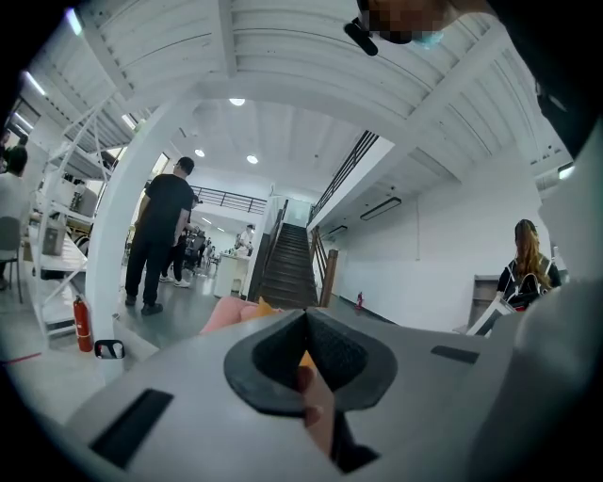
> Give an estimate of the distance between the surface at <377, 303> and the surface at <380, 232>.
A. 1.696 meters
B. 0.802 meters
A.
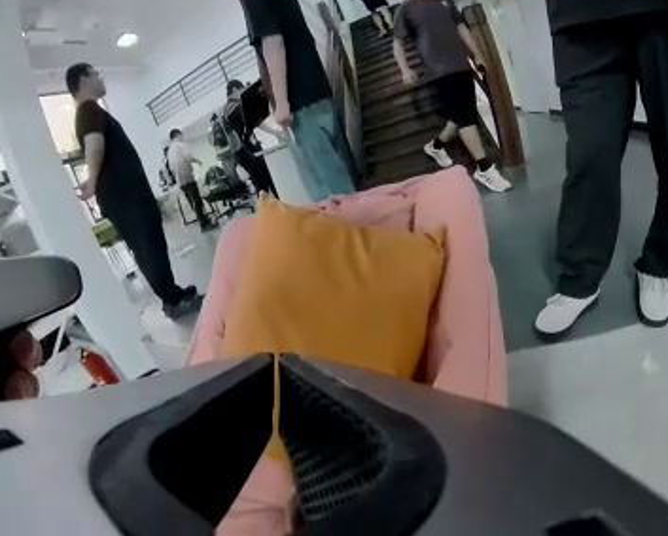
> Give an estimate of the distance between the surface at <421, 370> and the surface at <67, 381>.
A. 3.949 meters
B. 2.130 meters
B.
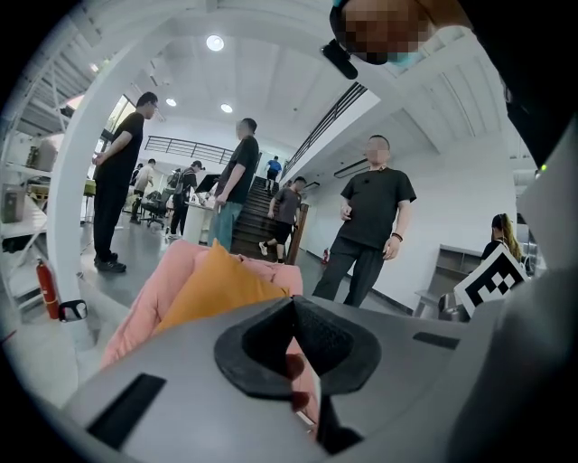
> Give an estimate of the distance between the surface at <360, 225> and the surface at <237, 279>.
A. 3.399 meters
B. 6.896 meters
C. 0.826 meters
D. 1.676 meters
C.
